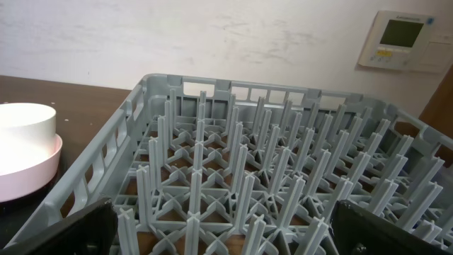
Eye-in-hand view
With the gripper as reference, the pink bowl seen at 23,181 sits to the left.
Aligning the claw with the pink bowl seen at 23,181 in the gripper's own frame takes 0.229 m to the left and 0.092 m down.
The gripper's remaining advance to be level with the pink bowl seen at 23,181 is 0.135 m.
